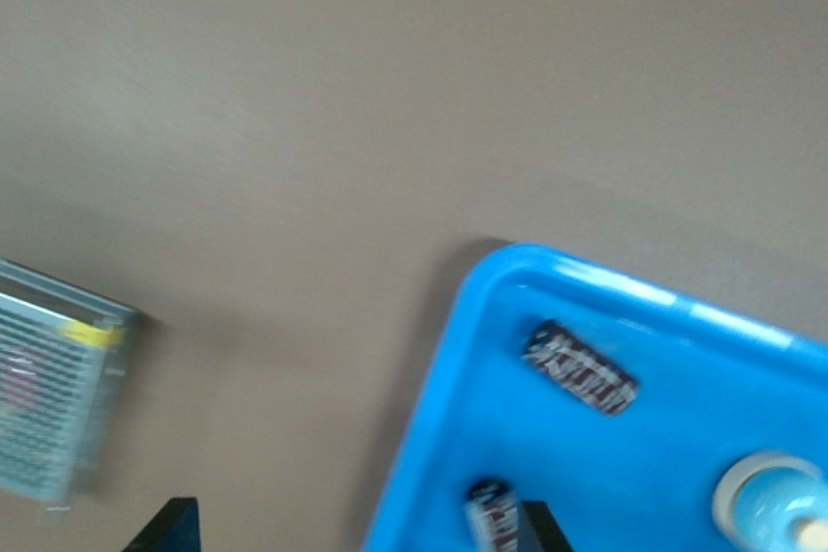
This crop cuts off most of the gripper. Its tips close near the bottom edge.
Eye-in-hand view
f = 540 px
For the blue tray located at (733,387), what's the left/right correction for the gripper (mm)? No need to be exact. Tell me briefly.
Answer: Should be 216 mm to the right.
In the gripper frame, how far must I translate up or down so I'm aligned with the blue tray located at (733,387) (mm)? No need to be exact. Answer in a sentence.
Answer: You need 10 mm up.
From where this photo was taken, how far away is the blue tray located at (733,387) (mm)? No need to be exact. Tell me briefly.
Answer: Maybe 324 mm.
